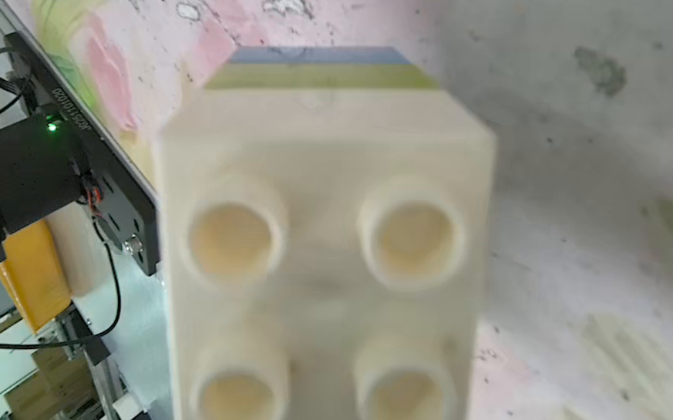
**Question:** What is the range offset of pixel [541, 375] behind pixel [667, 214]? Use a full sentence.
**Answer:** How much farther pixel [541, 375] is than pixel [667, 214] from the camera: 4.3cm.

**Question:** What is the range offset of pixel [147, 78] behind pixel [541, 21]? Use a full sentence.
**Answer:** How much farther pixel [147, 78] is than pixel [541, 21] from the camera: 13.5cm.

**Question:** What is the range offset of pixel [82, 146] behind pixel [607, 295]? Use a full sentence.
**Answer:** How much farther pixel [82, 146] is than pixel [607, 295] from the camera: 21.8cm.

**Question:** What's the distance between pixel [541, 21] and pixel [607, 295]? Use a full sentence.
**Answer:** Pixel [607, 295] lies at a distance from pixel [541, 21] of about 5.3cm.

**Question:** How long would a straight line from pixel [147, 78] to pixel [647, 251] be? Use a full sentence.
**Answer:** The straight-line distance between pixel [147, 78] and pixel [647, 251] is 20.0cm.

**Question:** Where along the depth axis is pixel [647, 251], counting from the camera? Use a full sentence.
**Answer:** In camera coordinates, pixel [647, 251] has a depth of 9.9cm.

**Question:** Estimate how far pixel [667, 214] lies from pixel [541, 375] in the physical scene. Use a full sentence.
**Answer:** The actual distance between pixel [541, 375] and pixel [667, 214] is close to 5.7cm.

